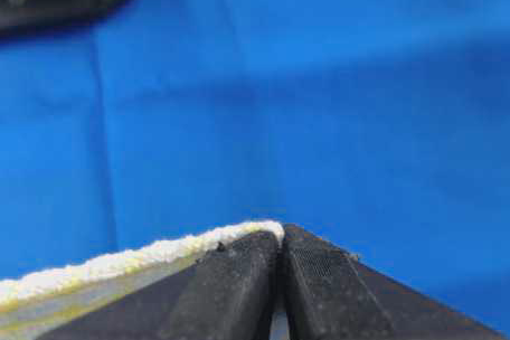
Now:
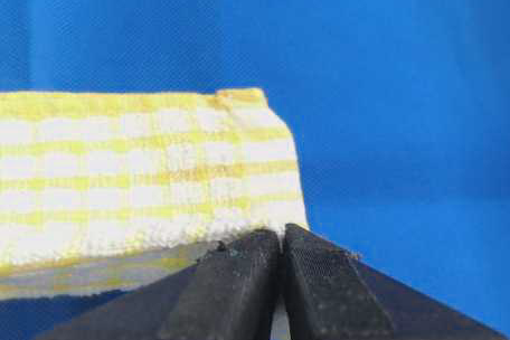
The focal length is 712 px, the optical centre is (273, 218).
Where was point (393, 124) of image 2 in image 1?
out of view
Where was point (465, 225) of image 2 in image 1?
out of view
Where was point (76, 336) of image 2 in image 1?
on the gripper
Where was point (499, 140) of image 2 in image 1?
out of view
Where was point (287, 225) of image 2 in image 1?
moved
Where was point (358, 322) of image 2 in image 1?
on the gripper
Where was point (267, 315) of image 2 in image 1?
on the gripper
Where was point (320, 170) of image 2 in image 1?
out of view
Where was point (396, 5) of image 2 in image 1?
out of view
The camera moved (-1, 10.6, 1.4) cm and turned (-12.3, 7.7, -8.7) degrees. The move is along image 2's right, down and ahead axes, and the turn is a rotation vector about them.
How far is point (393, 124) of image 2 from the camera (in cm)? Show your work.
In image 1: out of view, so can't triangulate
Depth ≈ 26.6 cm
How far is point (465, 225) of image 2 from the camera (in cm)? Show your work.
In image 1: out of view, so can't triangulate
Depth ≈ 25.5 cm
